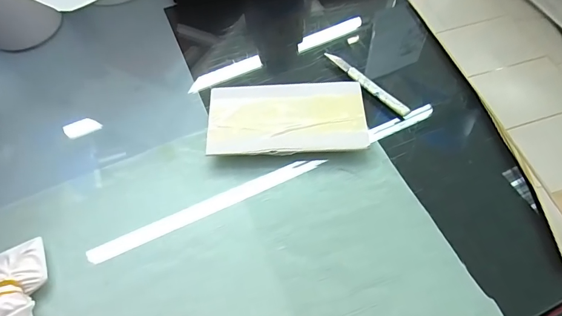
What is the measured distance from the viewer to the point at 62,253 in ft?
1.079

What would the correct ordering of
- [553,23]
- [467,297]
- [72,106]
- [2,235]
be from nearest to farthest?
1. [467,297]
2. [2,235]
3. [553,23]
4. [72,106]

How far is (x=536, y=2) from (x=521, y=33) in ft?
0.149

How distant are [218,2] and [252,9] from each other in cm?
6.6

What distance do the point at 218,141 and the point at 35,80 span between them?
280 millimetres

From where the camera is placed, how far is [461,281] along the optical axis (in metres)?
0.298

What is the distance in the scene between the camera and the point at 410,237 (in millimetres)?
313

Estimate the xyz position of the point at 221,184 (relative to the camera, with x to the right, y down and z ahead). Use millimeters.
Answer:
(-55, 25, 357)

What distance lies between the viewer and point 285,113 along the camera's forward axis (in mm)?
371

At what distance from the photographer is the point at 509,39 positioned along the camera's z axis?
40.9 cm

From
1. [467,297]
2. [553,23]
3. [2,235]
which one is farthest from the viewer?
[553,23]

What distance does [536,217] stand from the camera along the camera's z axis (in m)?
0.313

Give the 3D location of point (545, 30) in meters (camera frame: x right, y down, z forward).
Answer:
(0.288, -0.139, 0.414)

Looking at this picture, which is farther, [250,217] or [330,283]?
[250,217]

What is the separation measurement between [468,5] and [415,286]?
33.3 centimetres

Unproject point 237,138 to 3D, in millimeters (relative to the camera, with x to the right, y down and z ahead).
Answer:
(-41, -18, 360)

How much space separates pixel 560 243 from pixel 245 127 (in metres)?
0.280

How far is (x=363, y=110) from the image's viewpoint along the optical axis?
36.9cm

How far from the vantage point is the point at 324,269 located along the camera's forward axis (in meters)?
0.305

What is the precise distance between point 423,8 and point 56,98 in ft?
1.520

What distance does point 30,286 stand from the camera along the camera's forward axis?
0.298 meters

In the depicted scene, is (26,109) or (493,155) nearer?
(493,155)

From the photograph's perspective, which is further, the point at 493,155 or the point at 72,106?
the point at 72,106
